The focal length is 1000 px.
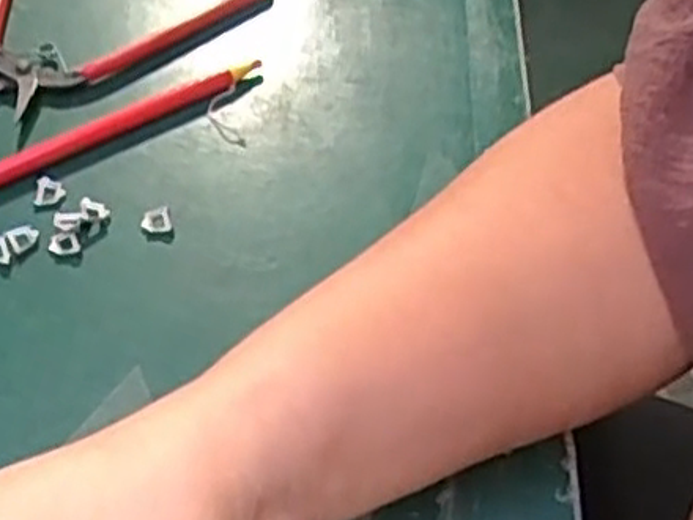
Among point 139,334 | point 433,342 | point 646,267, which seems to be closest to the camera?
point 433,342

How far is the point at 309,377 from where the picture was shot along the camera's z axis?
23.9cm

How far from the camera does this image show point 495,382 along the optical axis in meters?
0.273

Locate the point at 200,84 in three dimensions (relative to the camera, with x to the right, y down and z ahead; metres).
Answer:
(-0.062, -0.075, 0.422)

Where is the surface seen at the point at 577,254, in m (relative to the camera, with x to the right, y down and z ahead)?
(0.064, -0.002, 0.283)

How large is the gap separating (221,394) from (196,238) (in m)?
0.152

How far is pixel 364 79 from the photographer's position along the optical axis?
43.2cm

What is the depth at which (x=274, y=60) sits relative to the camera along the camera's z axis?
1.438 ft

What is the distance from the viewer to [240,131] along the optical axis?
0.412m

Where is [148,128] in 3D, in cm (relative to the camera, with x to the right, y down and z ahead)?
(-8.2, -5.5, 40.9)

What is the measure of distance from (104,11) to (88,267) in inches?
6.64

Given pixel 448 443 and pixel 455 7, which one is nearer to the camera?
pixel 448 443

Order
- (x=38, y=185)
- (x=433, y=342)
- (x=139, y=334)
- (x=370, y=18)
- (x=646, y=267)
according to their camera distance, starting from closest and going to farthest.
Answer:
(x=433, y=342)
(x=646, y=267)
(x=139, y=334)
(x=38, y=185)
(x=370, y=18)

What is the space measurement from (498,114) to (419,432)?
0.199 metres

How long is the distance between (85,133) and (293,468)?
8.54 inches

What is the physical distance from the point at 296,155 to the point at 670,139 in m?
0.158

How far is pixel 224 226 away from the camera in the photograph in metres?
0.380

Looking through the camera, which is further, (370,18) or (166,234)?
(370,18)

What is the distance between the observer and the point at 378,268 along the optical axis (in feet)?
0.901

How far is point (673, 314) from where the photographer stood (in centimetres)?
29.4

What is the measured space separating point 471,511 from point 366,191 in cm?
13.7

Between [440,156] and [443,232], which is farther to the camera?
[440,156]

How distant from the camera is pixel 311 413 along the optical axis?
237 mm
